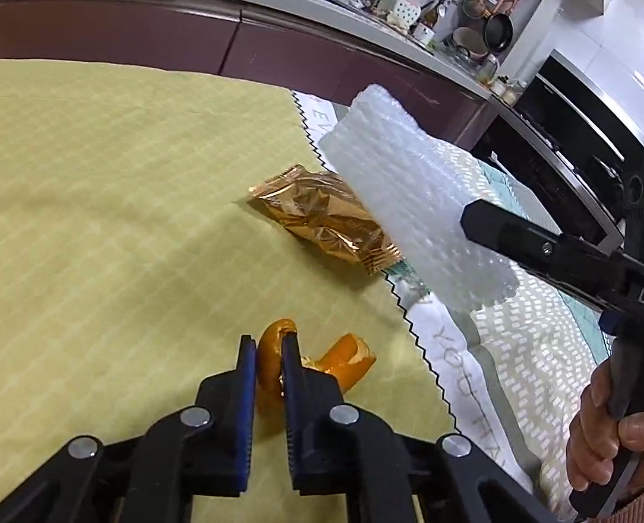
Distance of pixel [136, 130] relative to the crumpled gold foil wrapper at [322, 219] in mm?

about 137mm

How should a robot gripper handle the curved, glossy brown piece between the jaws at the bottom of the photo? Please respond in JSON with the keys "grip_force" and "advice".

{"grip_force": "light", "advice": "Close the jaws slowly and stop at first firm contact, as the piece may be brittle and could break."}

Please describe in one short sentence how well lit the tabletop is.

The tabletop is brightly and fairly evenly lit, with soft shadows.

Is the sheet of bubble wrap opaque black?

No, it is translucent.

